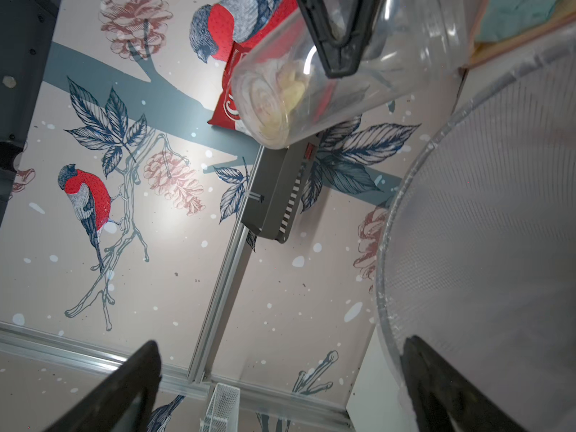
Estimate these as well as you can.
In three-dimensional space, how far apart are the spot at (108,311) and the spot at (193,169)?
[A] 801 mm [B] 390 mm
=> [B]
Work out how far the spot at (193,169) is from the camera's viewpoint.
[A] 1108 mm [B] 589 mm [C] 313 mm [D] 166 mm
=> [B]
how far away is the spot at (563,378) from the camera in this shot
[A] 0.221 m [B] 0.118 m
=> [A]
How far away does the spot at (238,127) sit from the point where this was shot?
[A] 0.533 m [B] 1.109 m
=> [A]
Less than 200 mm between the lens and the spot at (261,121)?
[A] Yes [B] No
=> [A]
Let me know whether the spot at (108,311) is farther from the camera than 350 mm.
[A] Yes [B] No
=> [A]
